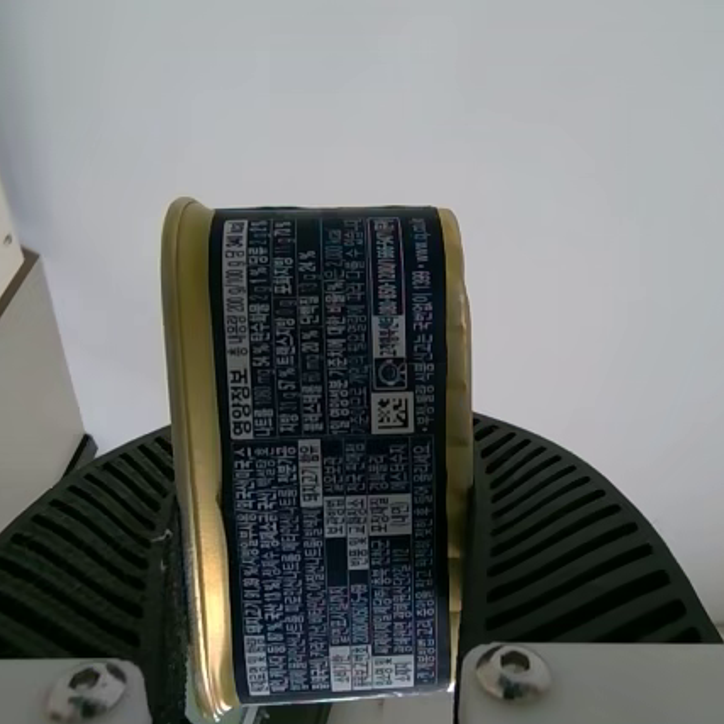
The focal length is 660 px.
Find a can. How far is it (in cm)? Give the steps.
Location: (316, 323)
Opposite edges: (309, 210), (343, 697)
Size in pixels = √((343 − 309)² + (697 − 210)²) = 488 px
True size ≈ 8.0 cm
Distance = focal length × true size / size in pixels = 660 × 8.0 / 488 = 10.8 cm
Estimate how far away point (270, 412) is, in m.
0.102
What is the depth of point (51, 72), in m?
0.670
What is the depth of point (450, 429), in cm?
10.5
